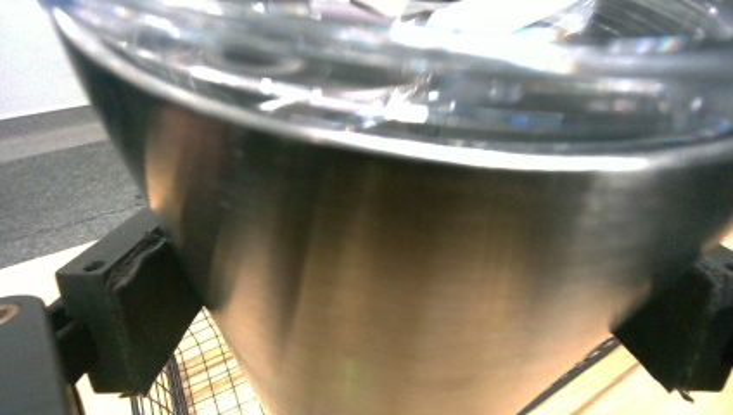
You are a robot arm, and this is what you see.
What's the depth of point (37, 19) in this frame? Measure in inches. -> 44.6in, roughly.
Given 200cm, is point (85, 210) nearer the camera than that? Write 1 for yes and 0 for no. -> 1
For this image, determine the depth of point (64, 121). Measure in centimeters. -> About 133.0cm from the camera.
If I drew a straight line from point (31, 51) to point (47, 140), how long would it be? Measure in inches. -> It's about 11.2in.
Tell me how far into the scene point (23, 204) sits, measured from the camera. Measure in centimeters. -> It's about 108.2cm away.
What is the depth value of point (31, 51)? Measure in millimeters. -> 1175mm, roughly.
